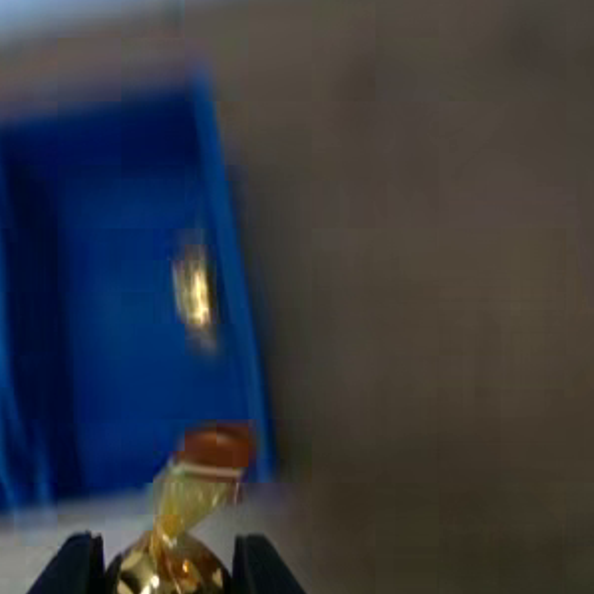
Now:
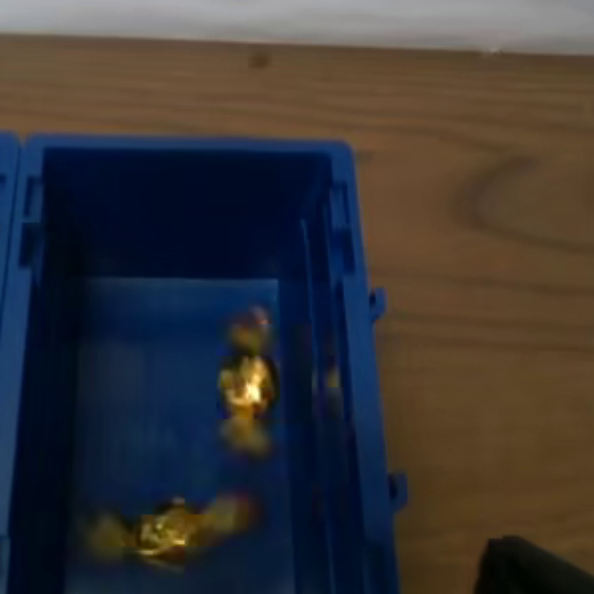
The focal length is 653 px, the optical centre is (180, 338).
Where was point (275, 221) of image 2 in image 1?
[180, 130]
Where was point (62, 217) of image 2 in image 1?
[22, 158]
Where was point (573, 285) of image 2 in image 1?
[454, 134]
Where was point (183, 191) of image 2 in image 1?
[103, 121]
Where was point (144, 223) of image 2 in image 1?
[84, 151]
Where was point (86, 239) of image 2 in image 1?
[47, 172]
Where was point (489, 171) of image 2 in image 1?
[378, 53]
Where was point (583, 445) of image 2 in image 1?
[465, 262]
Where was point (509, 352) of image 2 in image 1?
[401, 199]
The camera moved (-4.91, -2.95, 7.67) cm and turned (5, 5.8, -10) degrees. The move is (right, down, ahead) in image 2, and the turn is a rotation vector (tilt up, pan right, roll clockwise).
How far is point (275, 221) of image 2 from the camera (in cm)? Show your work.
In image 1: (180, 130)
Lens distortion: small
With the camera's turn undone = (180, 130) rotated by (-5, -5.8, 10) degrees = (145, 188)
Shift in x = 145 - 275 = -130 px
Pixels from centre = 145 - 180 = -35 px
Depth = (focal length * move right - pixels from centre * move ahead) / shift = (653 * (-4.91) - (-35) * 7.67) / (-130) = (-3206.23 - (-268.45)) / (-130) = -2937.78 / (-130) = 22.6 cm
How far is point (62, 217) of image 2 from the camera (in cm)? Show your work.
In image 1: (22, 158)
Lens distortion: small
With the camera's turn undone = (22, 158) rotated by (-5, -5.8, 10) degrees = (-16, 183)
Shift in x = -16 - 62 = -78 px
Pixels from centre = -16 - 180 = -196 px
Depth = (focal length * move right - pixels from centre * move ahead) / shift = (653 * (-4.91) - (-196) * 7.67) / (-78) = (-3206.23 - (-1503.32)) / (-78) = -1702.91 / (-78) = 21.8 cm
